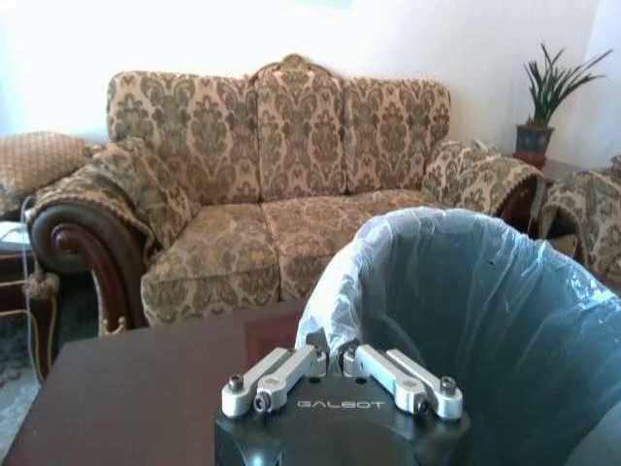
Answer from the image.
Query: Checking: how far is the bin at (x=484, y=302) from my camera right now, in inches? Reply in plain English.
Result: Relative to the camera, the bin at (x=484, y=302) sits at a depth of 11.7 inches.
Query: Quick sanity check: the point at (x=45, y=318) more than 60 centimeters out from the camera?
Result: Yes
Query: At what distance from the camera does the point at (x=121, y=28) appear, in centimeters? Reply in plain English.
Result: The distance from the camera to the point at (x=121, y=28) is 168.9 centimeters.
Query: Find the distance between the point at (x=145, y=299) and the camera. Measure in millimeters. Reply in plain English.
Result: Looking through the camera, the point at (x=145, y=299) is about 1188 millimeters away.
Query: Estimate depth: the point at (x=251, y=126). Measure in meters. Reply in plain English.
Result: The point at (x=251, y=126) lies at roughly 1.732 meters from the camera.
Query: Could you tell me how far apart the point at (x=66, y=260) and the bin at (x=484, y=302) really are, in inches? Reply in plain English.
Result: A string stretched from the point at (x=66, y=260) to the bin at (x=484, y=302) would measure 52.1 inches.
